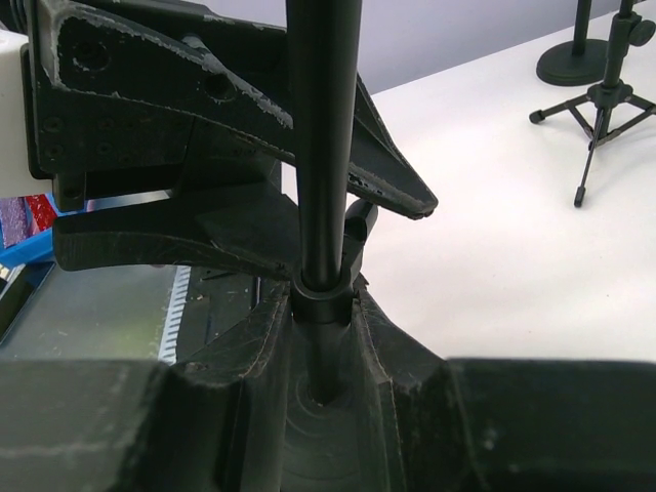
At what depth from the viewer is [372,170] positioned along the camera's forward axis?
0.136 meters

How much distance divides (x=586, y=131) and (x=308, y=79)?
541 millimetres

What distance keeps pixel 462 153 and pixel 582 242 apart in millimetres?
209

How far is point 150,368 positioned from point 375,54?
80.9cm

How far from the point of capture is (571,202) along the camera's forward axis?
0.456m

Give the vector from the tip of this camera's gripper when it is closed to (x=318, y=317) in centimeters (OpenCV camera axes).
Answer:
(-0.1, 0.5, -2.2)

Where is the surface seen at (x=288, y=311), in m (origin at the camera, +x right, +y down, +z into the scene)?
(-0.013, 0.020, 0.124)

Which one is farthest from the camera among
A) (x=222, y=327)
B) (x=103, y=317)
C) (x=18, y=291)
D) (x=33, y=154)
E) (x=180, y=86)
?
(x=18, y=291)

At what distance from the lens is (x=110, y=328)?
1.851 ft

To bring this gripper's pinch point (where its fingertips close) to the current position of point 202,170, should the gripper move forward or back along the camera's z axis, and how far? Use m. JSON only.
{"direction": "forward", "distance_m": 0.020}

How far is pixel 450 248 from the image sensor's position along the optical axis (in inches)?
18.52

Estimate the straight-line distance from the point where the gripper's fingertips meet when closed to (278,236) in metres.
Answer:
0.039

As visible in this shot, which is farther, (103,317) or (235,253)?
(103,317)

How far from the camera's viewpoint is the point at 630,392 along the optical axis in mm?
32

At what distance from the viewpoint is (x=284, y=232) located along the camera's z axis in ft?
0.586

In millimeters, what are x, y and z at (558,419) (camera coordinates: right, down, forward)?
(18, 14, 31)

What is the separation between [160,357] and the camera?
0.502 metres

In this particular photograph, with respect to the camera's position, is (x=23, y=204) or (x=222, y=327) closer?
(x=222, y=327)

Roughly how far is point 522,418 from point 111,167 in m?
0.151

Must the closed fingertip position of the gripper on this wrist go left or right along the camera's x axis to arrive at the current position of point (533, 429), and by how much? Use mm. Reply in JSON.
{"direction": "right", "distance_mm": 19}

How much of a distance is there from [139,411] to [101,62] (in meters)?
0.097

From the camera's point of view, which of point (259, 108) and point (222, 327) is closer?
point (259, 108)

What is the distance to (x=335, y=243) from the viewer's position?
10.9 cm

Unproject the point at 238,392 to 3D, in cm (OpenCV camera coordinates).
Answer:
(-1.4, 2.2, 5.9)

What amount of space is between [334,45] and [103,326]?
2.035 ft

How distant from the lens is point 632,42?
1.272 ft

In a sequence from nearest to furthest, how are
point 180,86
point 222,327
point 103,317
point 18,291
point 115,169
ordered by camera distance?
point 180,86, point 115,169, point 222,327, point 103,317, point 18,291
